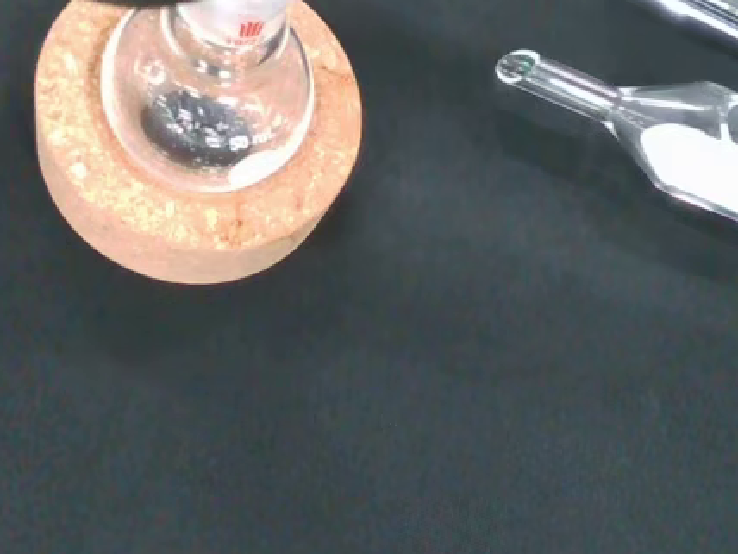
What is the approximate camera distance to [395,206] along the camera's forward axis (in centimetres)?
29.8

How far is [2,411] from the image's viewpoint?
0.827 ft

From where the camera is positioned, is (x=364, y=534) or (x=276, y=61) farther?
(x=364, y=534)

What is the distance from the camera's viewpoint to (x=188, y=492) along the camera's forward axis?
25.9 cm

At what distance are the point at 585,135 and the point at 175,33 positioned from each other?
0.145 metres

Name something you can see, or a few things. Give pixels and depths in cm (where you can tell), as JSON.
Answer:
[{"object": "cork ring", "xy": [190, 225]}, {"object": "flask", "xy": [209, 104], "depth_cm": 24.4}]

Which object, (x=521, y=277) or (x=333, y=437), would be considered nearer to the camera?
(x=333, y=437)

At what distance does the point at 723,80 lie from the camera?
34.6cm

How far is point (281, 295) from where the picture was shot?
11.02 inches

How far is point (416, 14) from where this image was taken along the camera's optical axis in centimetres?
31.7

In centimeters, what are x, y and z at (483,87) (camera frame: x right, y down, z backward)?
(3.5, -5.8, -31.8)

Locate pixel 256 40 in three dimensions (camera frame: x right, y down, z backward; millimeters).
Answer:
(-24, -50, -223)

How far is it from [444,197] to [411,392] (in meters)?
0.058

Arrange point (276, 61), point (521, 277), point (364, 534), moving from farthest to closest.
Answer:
1. point (521, 277)
2. point (364, 534)
3. point (276, 61)

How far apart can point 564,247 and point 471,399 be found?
5.6cm

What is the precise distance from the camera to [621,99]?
0.313 metres

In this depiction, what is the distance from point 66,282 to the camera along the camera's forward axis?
0.868 feet

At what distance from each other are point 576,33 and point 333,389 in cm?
14.3
